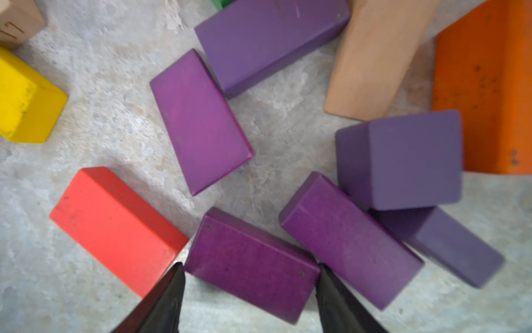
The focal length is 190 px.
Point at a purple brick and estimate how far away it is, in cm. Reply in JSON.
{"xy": [322, 219], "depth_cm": 8.3}
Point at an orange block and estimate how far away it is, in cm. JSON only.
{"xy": [128, 236], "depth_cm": 9.1}
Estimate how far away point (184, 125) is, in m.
0.08
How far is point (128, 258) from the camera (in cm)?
9.1
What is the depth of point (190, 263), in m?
0.09
